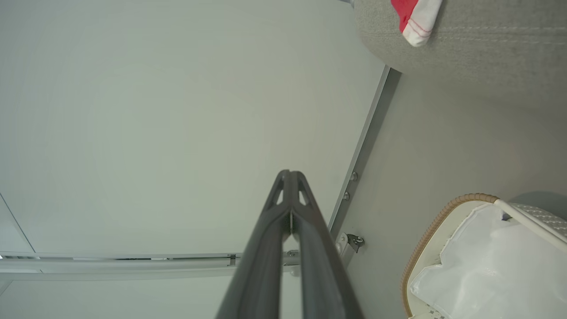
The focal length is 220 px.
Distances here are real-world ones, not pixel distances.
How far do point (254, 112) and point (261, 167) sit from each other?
0.197 m

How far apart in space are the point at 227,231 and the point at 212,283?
204mm

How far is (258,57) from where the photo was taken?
0.601 meters

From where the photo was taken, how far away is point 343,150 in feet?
2.600

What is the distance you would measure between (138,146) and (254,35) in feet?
1.570

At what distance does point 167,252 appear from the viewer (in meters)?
0.930

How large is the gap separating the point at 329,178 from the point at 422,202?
34.3 cm

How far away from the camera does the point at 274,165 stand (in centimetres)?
79.0

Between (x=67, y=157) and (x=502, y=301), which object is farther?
(x=67, y=157)

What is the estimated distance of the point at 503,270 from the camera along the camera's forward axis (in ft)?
1.140

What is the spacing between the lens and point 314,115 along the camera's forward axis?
0.707 m

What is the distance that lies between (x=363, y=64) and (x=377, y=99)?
0.121m

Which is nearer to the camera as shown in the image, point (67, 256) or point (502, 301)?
point (502, 301)

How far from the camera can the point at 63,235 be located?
804 mm

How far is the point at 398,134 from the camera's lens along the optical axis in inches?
26.99

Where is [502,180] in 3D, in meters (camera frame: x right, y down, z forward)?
(0.399, 0.006, 0.385)

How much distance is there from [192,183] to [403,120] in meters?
0.721

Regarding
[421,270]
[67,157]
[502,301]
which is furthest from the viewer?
[67,157]

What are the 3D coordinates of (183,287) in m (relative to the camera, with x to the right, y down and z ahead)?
(-0.367, 0.403, 0.794)

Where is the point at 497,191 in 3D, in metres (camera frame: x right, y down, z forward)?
(0.397, 0.026, 0.393)

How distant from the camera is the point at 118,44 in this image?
54.2 centimetres

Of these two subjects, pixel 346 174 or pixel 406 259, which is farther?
pixel 346 174

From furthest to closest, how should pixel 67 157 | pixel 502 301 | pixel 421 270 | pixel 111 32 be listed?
pixel 67 157
pixel 111 32
pixel 421 270
pixel 502 301
